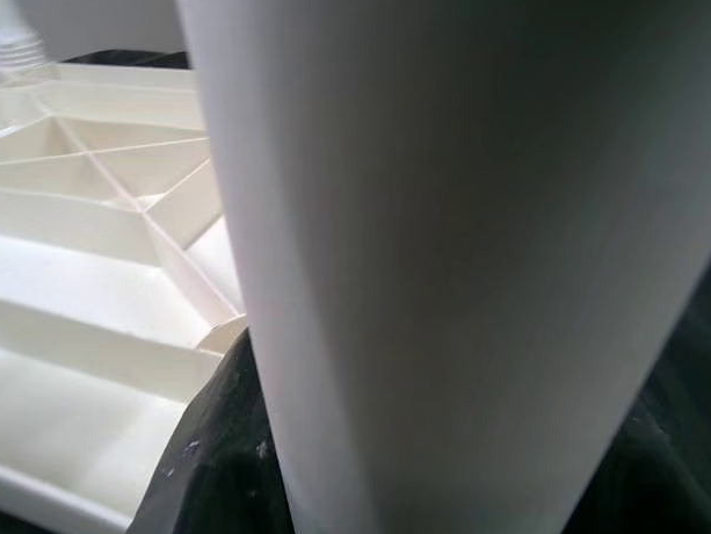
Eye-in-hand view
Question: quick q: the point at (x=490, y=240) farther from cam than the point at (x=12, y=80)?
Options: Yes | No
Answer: No

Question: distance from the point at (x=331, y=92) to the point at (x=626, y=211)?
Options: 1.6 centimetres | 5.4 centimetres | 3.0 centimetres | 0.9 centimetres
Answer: 3.0 centimetres

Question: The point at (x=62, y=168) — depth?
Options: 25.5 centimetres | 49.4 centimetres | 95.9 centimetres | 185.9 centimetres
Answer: 25.5 centimetres

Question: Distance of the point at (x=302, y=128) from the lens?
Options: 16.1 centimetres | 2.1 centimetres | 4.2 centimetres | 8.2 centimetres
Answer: 4.2 centimetres

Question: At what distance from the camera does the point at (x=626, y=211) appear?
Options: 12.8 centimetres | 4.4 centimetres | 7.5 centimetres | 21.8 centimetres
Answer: 4.4 centimetres

